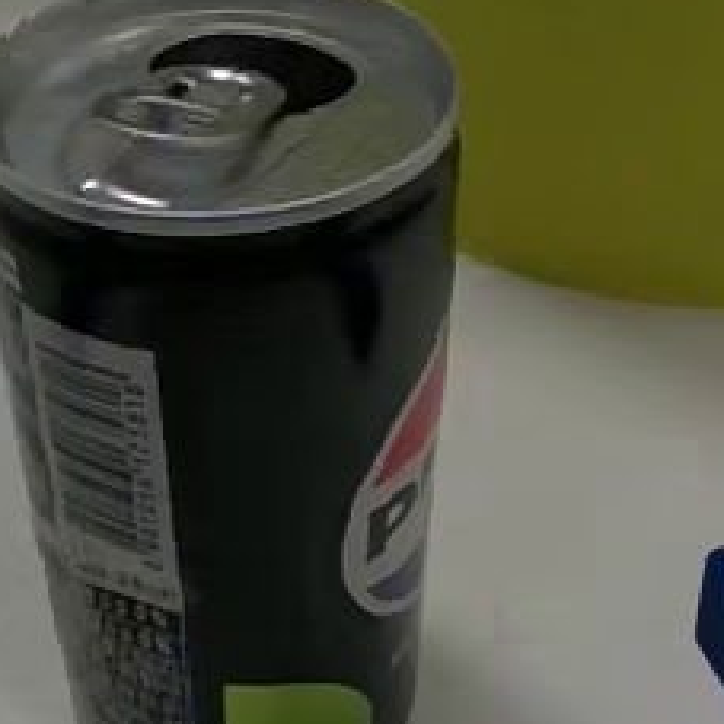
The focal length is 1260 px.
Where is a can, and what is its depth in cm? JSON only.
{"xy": [221, 282], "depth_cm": 11.5}
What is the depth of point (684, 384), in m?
0.24
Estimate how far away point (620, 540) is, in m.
0.21
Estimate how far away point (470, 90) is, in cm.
25.7
